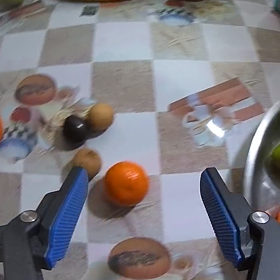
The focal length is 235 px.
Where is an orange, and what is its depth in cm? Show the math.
Position in the image: (126, 182)
Edge pixels: (102, 184), (149, 184)
Apparent size = 149 − 102 = 47 px
Real size ≈ 3.7 cm
Distance = focal length × real size ÷ apparent size = 235 × 3.7 ÷ 47 = 18.5 cm
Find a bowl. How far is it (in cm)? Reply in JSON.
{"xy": [260, 145], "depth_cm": 18.4}
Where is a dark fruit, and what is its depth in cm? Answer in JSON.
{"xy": [75, 128], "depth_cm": 20.6}
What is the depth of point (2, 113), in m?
0.232
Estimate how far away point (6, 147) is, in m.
0.215
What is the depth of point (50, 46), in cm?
26.9
